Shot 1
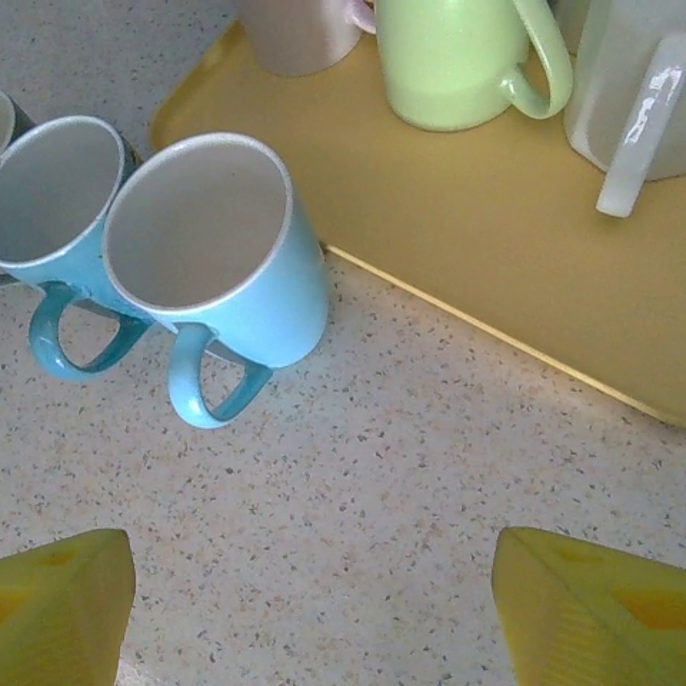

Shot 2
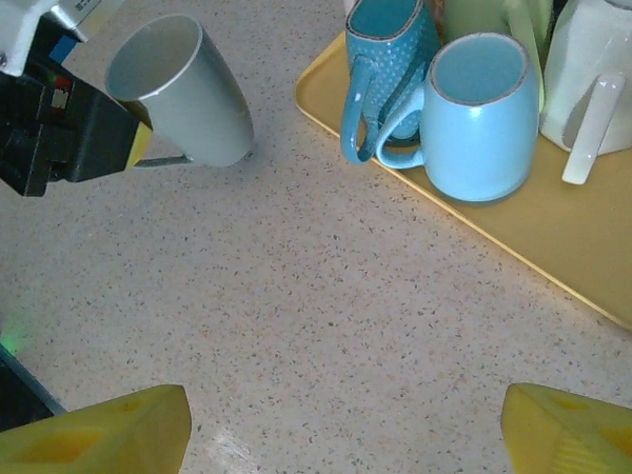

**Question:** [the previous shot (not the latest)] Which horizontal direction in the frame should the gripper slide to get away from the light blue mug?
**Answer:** Right

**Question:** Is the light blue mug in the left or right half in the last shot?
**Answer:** Right

